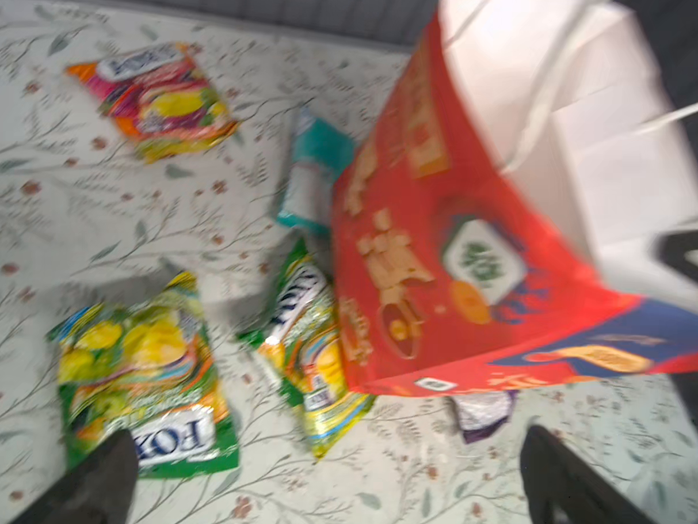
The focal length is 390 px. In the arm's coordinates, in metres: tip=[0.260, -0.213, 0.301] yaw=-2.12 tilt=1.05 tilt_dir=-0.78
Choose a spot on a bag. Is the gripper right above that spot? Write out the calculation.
Bag: pixel (479, 304)
Spot straight below the gripper: (205, 465)
Offset right in the picture: about 0.115 m
Offset up in the picture: about 0.069 m
Picture right, in the arm's axes = (cos(yaw), sin(yaw)) = (cos(-2.12), sin(-2.12)) = (-0.522, -0.853)
Picture up, in the arm's axes = (-sin(yaw), cos(yaw)) = (0.853, -0.522)
Move = offset right * picture right + offset up * picture up = 0.115 * (-0.522, -0.853) + 0.069 * (0.853, -0.522) = (-0.001, -0.134) m
Goal = tip + move = (0.260, -0.213) + (-0.001, -0.134) = (0.259, -0.347) m
Length of the move = sqrt((-0.001)^2 + (-0.134)^2) = 0.134 m
Lined up (within 0.02 m)? 0.134 >= 0.02, so no
